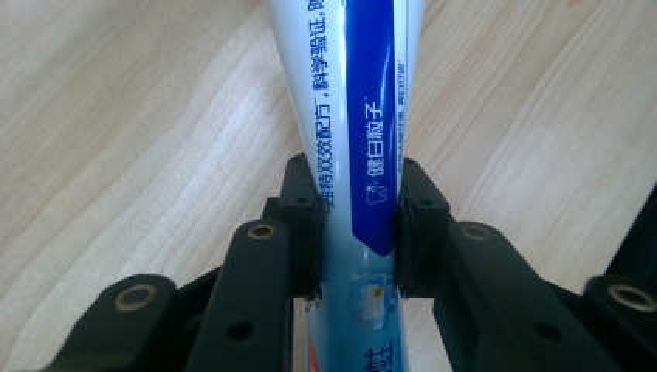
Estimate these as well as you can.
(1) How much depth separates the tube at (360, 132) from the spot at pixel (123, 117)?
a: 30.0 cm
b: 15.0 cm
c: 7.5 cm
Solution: c
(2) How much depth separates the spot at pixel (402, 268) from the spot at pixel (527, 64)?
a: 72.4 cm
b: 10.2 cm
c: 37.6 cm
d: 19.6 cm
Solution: b
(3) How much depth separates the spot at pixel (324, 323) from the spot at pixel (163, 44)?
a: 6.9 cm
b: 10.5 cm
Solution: a
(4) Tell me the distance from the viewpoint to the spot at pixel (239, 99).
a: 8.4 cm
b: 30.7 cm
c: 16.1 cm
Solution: c
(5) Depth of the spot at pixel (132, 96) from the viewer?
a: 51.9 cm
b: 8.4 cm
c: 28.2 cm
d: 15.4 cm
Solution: d
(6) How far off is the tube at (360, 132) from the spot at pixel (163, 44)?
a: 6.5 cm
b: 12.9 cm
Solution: b
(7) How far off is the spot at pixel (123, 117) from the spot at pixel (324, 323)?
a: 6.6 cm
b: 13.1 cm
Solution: b
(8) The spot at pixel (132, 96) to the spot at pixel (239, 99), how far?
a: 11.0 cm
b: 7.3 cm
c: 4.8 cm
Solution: c
